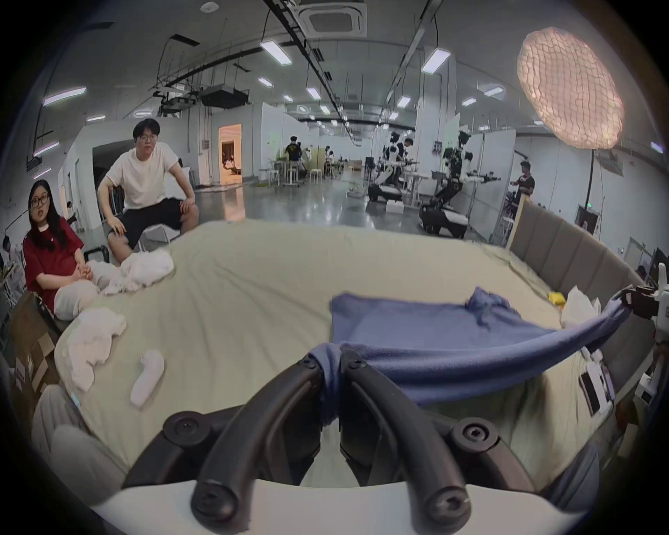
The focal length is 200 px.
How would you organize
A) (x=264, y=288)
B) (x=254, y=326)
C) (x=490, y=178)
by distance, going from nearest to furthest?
(x=254, y=326), (x=264, y=288), (x=490, y=178)

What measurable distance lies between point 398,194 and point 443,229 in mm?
1522

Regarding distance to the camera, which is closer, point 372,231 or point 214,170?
point 372,231

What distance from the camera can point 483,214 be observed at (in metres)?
2.44

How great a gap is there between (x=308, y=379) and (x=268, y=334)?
0.34 metres

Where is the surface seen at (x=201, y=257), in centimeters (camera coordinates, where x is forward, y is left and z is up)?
(63.5, 50.3, 4.1)

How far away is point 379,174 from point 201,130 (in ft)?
19.62

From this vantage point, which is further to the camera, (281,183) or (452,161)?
(281,183)

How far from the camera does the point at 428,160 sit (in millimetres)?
4589

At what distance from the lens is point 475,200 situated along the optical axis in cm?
266.1

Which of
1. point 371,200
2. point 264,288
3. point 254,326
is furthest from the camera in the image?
point 371,200

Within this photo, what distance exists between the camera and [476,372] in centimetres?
13.4

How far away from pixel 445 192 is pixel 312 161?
4.70 meters

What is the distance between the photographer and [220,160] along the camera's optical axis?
5.42m

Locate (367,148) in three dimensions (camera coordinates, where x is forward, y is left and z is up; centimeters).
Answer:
(573.4, -106.8, 400.4)

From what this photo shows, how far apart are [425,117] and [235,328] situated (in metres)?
6.29

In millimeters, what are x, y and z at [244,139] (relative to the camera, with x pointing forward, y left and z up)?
(5170, 2979, 4275)

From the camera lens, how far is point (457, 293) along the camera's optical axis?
558mm

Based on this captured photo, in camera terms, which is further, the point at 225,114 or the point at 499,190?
the point at 225,114

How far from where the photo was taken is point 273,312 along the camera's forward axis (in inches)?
17.38

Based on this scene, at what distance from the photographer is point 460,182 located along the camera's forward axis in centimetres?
208.8

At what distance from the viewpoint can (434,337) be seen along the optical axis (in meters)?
0.40

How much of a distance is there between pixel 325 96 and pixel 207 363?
7.73 meters
